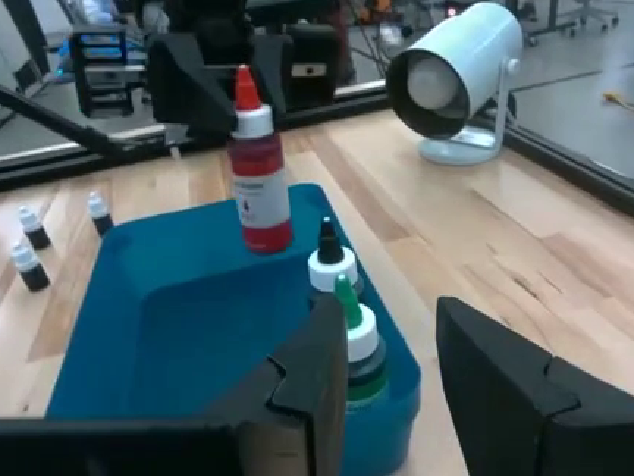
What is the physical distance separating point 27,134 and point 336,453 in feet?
14.343

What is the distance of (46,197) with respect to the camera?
670mm

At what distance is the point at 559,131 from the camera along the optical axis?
2.851 metres

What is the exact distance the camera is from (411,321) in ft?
1.188

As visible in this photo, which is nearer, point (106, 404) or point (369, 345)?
point (369, 345)

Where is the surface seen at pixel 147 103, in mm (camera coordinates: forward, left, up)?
(345, 120, 96)

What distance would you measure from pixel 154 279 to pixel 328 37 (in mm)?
258

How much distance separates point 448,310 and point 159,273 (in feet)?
1.261

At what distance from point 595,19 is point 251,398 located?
543.9 cm

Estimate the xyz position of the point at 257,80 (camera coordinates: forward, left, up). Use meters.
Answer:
(0.315, 0.039, 0.104)

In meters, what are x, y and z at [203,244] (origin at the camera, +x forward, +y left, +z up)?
(0.437, 0.102, -0.006)

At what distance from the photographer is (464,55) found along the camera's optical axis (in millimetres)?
494

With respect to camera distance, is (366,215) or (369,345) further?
(366,215)

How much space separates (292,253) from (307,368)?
1.269 ft

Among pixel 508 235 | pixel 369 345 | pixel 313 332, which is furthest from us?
pixel 508 235

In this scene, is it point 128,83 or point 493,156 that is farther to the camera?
point 493,156

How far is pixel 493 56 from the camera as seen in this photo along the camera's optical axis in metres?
0.515

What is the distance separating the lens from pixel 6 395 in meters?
0.359

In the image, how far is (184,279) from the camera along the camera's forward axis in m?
0.447

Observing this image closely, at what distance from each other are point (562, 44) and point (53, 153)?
4.365m

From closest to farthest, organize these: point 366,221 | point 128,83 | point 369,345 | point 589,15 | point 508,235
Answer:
point 369,345 → point 128,83 → point 508,235 → point 366,221 → point 589,15

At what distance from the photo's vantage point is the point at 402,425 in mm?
232

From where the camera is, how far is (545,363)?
0.070 metres
